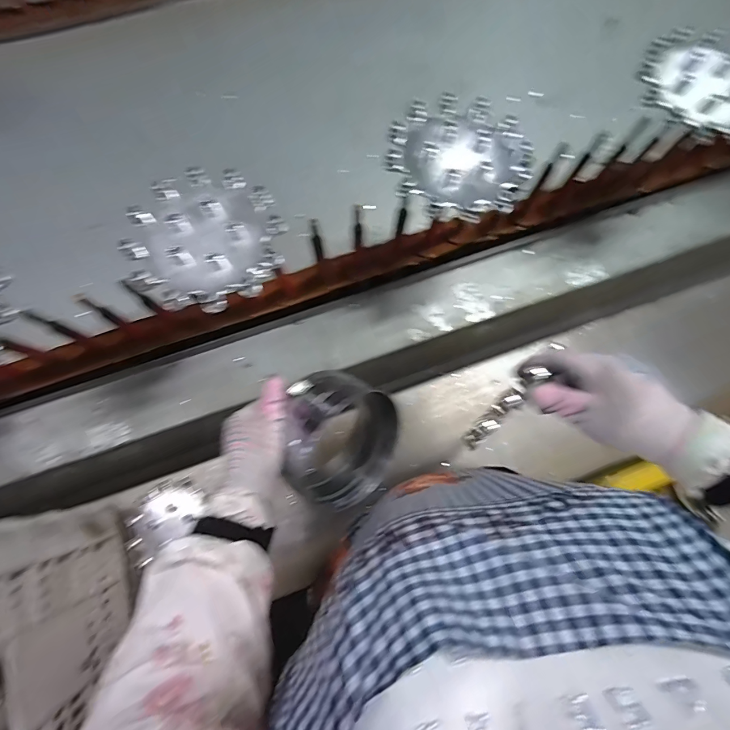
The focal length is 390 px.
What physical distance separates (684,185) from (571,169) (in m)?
0.241

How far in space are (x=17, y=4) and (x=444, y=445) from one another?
1.043 metres

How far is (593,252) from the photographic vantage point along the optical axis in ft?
1.928

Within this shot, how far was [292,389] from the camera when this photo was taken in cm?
49.6

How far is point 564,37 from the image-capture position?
70.9cm

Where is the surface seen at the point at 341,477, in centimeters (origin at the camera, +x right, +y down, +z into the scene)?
(-3.1, 14.7, 51.1)

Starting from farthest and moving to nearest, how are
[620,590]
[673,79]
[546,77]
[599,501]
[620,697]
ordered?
[546,77] > [673,79] > [599,501] > [620,590] > [620,697]

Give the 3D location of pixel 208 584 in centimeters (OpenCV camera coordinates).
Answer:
(-12.9, 18.0, 32.1)

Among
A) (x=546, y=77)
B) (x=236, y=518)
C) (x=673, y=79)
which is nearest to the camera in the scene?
(x=236, y=518)

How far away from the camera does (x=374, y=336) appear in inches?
22.35

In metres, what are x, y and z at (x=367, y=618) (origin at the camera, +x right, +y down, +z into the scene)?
(0.001, 0.130, 0.201)

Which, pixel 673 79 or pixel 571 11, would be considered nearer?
pixel 673 79

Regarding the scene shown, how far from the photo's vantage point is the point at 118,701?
26.5 cm

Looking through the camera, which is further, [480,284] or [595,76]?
[595,76]

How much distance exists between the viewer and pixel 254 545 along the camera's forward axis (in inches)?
14.46

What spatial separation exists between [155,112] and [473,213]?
606 millimetres

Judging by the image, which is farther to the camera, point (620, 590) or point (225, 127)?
point (225, 127)

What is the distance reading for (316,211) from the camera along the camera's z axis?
746 millimetres

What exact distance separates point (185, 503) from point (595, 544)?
632 millimetres

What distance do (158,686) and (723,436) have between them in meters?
0.462

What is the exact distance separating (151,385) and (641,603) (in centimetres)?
54.6

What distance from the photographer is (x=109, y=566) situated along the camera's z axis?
0.611 meters

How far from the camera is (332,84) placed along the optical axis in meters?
0.674
